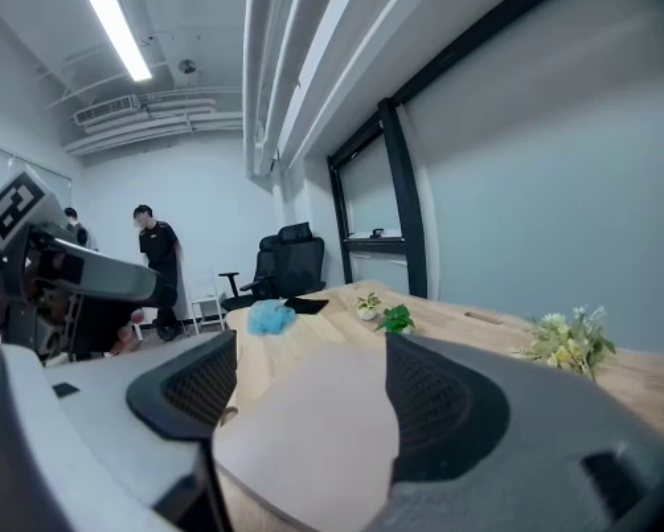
1. The spot at pixel column 365, row 144 — depth (meters)? A rough figure will do.
1.3 m.
2. Does the spot at pixel column 242, row 230 appear closer to the camera than the spot at pixel column 458, row 226 in this picture? (Y/N)
N.
3. distance camera the spot at pixel column 232, row 81
In meters, please. A rough figure will do.
1.7 m.
4. Between the spot at pixel column 253, row 271 and the spot at pixel column 438, row 208, which is at greater depth?
The spot at pixel column 253, row 271.
5. What's the range from the camera to the spot at pixel column 127, row 249 (meters)? A rough figure will do.
1.9 m.
6. how far between the spot at pixel column 438, row 208 and the spot at pixel column 365, row 144
In meters, please. A rough figure will do.
0.7 m.
